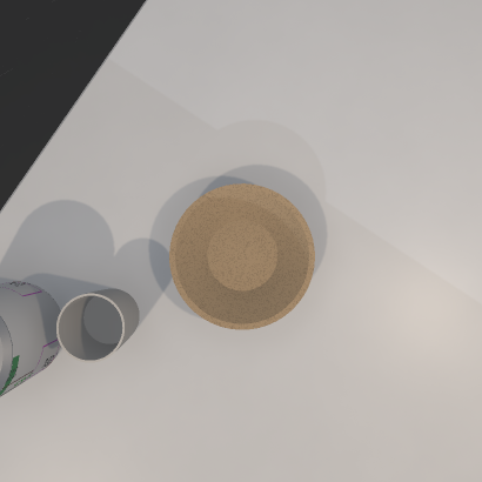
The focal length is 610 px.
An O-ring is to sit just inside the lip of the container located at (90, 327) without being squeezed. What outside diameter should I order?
0.043 m
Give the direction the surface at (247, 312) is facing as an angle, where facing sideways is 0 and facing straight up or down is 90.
45 degrees
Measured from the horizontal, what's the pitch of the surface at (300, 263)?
45 degrees
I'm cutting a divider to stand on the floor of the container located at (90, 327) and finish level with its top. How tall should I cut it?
0.057 m
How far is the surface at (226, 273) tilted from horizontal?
0 degrees
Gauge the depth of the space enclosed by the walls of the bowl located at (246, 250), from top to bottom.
0.022 m
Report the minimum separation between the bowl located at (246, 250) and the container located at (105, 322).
0.036 m
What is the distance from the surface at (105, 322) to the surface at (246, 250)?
0.120 m
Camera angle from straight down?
1 degree
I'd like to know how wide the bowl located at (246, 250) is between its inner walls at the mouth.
0.098 m
